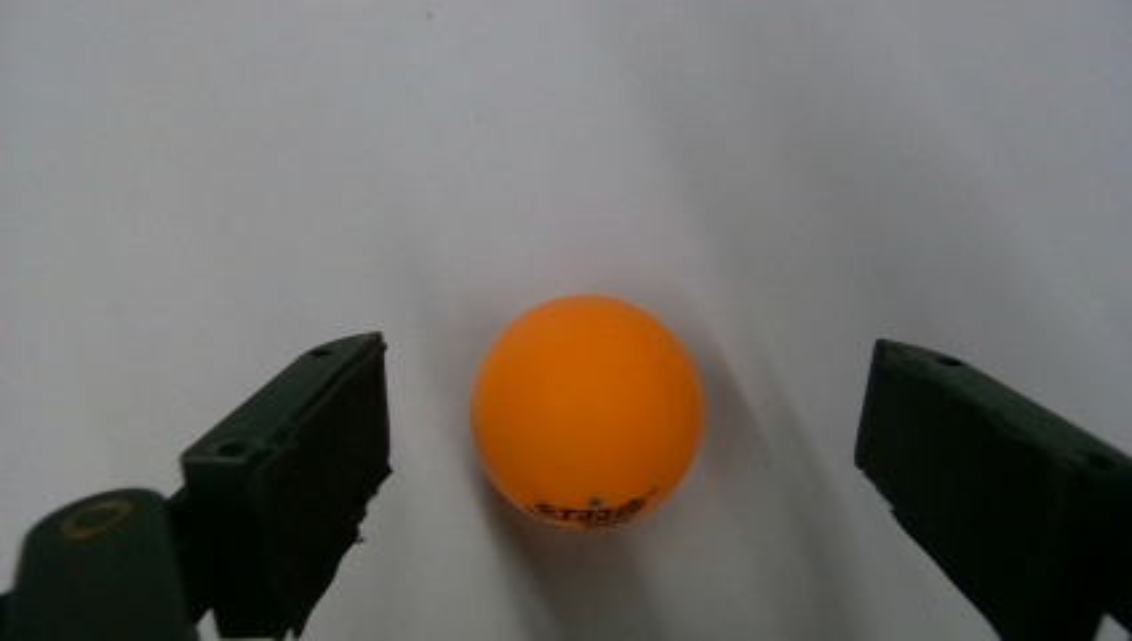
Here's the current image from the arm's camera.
Q1. In the real world, how wide is the orange ball? Roughly is fine.
A1. roughly 4 cm

Q2. What's the distance to the orange ball from the camera position? Roughly is fine.
A2. 9 cm from the camera.

